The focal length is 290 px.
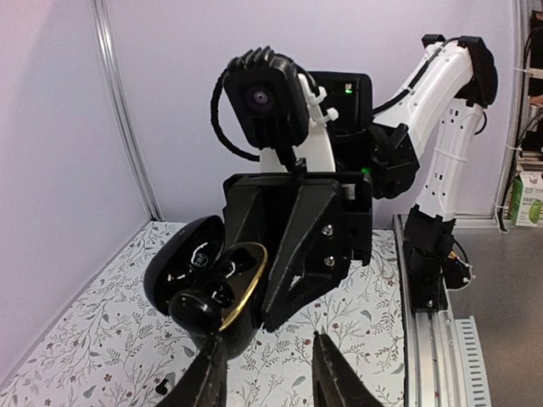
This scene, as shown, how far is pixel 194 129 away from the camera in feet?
2.415

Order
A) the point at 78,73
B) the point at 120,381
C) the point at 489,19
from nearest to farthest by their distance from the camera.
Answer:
the point at 120,381
the point at 489,19
the point at 78,73

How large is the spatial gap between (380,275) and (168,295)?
0.518 meters

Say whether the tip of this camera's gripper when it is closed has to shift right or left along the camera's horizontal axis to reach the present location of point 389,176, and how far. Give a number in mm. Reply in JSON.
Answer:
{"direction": "right", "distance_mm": 112}

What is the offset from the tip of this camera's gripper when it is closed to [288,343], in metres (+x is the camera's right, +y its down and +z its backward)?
(0.031, 0.184, -0.340)

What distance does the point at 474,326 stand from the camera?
0.374m

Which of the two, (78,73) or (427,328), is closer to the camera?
(427,328)

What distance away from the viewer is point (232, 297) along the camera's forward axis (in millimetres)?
104

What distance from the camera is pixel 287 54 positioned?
587 millimetres

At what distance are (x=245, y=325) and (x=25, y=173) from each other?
65.5cm

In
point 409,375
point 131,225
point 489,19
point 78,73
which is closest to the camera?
point 409,375

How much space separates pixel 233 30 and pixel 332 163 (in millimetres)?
556

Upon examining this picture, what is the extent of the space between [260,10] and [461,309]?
72.6 cm

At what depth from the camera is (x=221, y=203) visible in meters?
0.835

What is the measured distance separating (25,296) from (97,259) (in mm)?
242

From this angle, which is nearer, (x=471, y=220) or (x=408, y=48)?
(x=408, y=48)

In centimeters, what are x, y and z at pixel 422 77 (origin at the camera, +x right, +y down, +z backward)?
(19.1, -15.3, -30.6)

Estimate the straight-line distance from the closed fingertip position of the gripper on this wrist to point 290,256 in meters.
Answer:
0.046

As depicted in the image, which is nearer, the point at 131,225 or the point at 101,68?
the point at 101,68

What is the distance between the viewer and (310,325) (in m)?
0.460

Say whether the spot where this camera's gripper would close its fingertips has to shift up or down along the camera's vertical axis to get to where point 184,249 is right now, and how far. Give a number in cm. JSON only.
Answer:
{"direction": "up", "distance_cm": 3.1}

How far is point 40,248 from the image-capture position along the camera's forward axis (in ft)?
1.682

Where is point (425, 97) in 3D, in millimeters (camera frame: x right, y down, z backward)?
(182, -118, -289)

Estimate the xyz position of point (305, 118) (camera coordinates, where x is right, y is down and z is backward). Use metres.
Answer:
(0.020, -0.044, -0.153)

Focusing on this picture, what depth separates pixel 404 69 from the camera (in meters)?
0.532

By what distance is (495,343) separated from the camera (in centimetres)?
33.0

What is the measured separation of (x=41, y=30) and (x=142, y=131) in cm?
42.0
